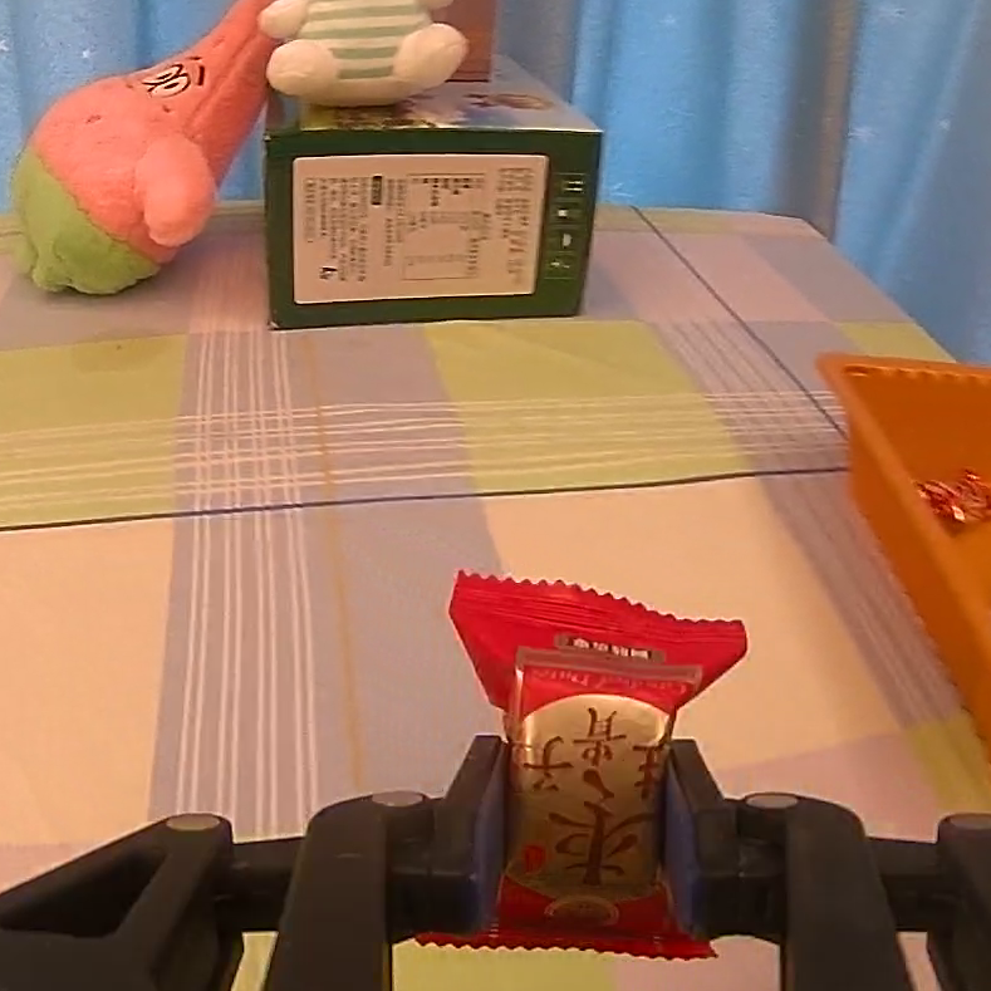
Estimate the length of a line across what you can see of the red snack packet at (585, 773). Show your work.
Real size: about 5.9 cm
Endpoints: (571, 946), (600, 595)
Size in the image = sqrt((600 - 571)^2 + (946 - 595)^2) = 352 px
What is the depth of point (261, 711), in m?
0.34
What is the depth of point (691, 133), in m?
0.90
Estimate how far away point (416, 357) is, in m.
0.55
